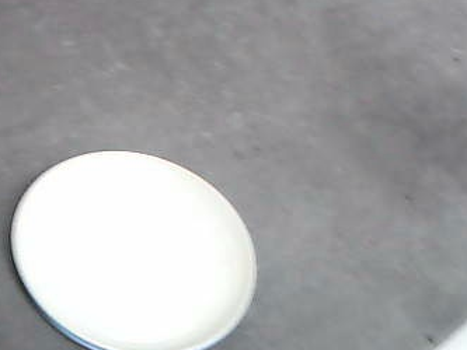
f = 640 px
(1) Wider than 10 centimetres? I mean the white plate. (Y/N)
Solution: Y
